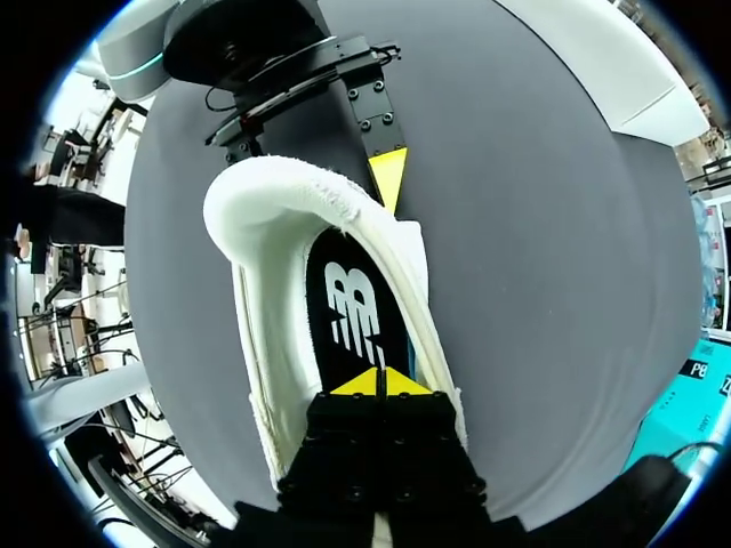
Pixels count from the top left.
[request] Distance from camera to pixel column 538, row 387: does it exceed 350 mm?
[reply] No
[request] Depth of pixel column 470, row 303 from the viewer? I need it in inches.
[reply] Approx. 6.3 in
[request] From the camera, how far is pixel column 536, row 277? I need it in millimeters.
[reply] Approx. 156 mm
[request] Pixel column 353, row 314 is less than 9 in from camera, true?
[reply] Yes
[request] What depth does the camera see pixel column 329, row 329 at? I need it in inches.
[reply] Approx. 5.0 in
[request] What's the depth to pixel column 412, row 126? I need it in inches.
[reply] Approx. 6.3 in
